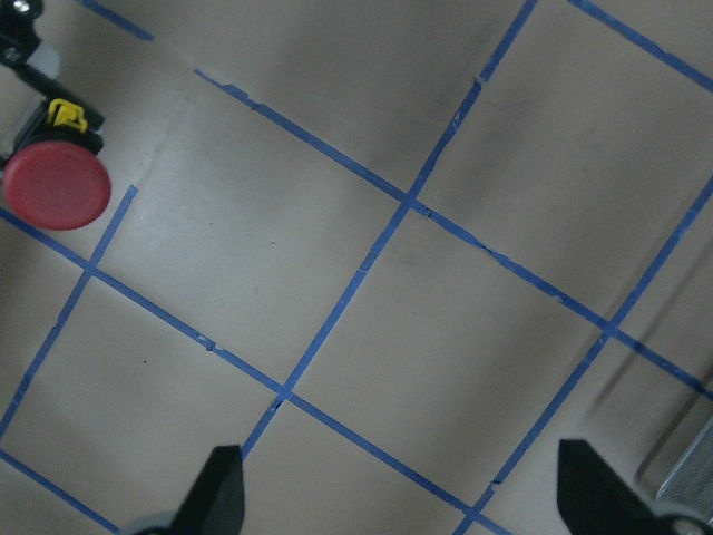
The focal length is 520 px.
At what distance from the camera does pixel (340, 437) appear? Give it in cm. 55.1 centimeters
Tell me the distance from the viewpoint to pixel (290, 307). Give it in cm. 53.8 centimeters
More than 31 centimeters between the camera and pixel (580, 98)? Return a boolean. True
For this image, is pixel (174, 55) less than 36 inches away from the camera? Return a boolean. True
